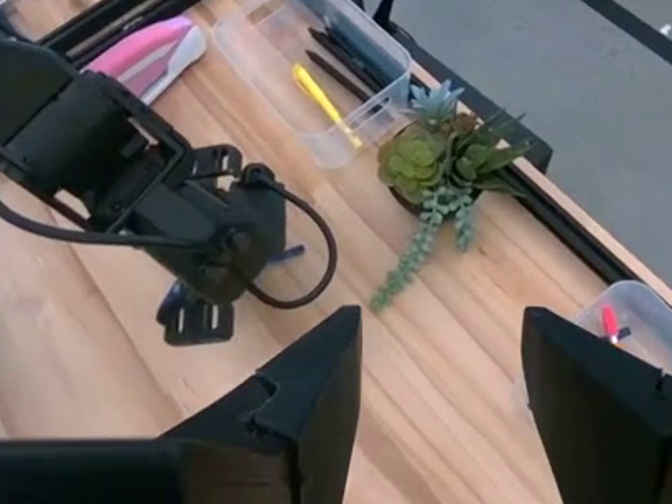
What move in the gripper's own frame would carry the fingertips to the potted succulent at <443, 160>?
Right by 3.2 cm, down by 5.3 cm and forward by 38.8 cm.
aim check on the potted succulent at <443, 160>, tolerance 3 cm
No.
